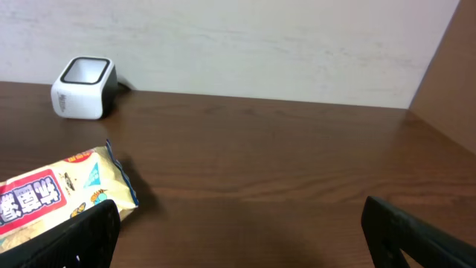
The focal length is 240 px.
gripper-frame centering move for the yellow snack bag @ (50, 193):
left by 7.0 in, down by 3.0 in
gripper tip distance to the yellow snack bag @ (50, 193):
8.8 in
